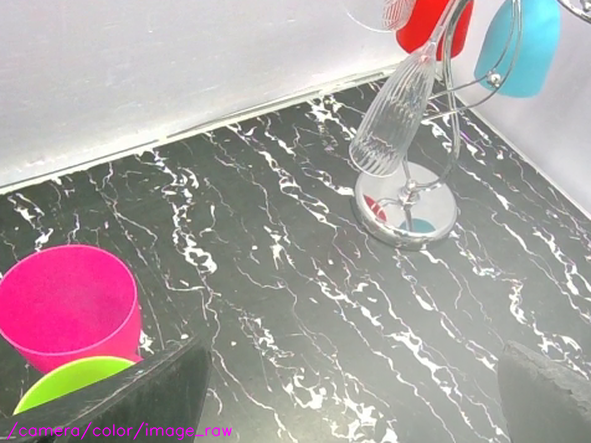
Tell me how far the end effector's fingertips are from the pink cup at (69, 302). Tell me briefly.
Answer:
Close to 302 mm.
